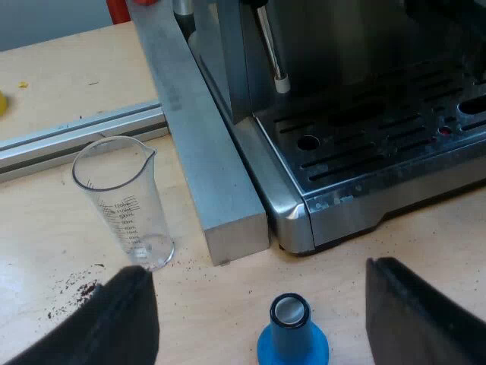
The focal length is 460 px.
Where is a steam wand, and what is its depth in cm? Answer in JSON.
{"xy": [272, 46], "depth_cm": 38.4}
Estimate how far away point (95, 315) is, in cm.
8.9
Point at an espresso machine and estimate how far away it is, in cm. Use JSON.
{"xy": [364, 114], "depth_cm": 41.8}
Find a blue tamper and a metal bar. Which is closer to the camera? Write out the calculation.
Blue tamper: pixel (292, 338), depth ≈ 28.3 cm
Metal bar: pixel (201, 144), depth ≈ 41.7 cm
Compare the depths: 28.3 < 41.7
Answer: blue tamper
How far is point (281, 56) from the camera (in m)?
0.399
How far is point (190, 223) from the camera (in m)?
0.425
